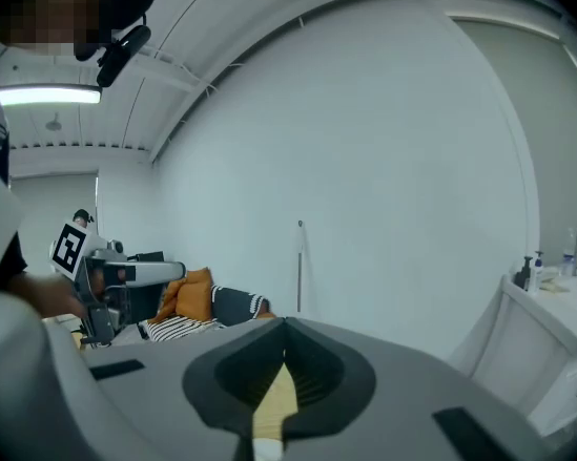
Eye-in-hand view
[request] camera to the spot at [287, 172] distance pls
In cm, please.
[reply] 91.2 cm.
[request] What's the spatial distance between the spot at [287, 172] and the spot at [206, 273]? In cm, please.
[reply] 121.3 cm.
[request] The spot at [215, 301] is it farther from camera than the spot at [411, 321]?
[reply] Yes.
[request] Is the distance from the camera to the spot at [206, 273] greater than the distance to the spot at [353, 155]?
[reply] Yes.
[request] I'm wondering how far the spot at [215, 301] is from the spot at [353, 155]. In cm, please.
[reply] 149.9 cm.
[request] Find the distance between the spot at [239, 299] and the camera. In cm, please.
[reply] 112.5 cm.
